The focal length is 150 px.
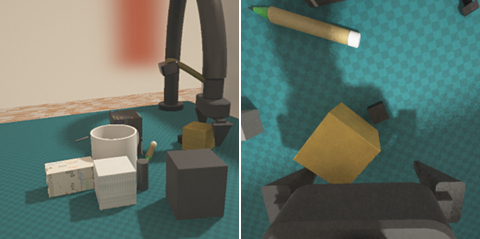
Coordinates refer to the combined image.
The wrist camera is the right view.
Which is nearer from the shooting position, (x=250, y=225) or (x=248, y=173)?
(x=248, y=173)

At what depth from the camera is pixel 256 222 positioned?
22.7 cm

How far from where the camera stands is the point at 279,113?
0.594 ft

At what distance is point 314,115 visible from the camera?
0.179 meters

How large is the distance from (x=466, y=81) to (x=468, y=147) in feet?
0.270

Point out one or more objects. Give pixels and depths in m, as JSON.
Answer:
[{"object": "marker", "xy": [309, 25], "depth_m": 0.142}, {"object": "block", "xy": [340, 146], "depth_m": 0.128}, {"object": "cube", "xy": [377, 112], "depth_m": 0.155}]

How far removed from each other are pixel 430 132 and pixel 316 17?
17.6 centimetres

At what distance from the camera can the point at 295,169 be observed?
7.87 inches

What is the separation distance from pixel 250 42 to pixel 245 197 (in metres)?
0.198

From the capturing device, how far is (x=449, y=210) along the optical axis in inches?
4.15

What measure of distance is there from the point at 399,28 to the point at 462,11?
0.063 meters

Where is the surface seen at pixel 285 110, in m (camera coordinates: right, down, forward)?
(-0.085, -0.011, 0.179)

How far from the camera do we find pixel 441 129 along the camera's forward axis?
6.82 inches

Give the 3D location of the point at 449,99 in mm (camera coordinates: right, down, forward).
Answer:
(103, -23, 163)

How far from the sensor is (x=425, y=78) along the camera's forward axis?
0.522 feet

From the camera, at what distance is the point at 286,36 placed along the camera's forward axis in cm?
15.8

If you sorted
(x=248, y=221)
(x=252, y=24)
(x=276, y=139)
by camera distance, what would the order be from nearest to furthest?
(x=252, y=24)
(x=276, y=139)
(x=248, y=221)
